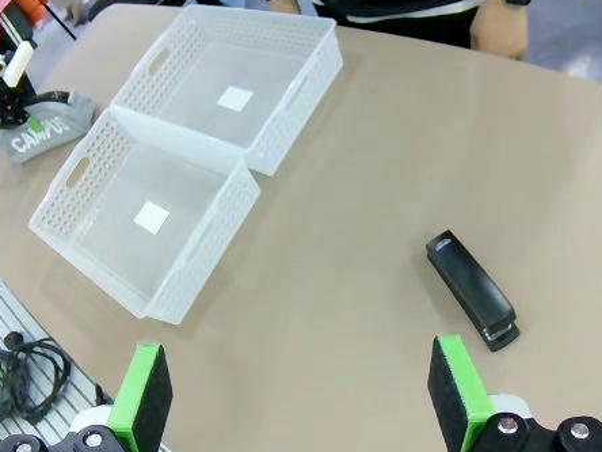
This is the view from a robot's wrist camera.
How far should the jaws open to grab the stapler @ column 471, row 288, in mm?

34 millimetres

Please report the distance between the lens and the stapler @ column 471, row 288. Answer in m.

0.405 metres

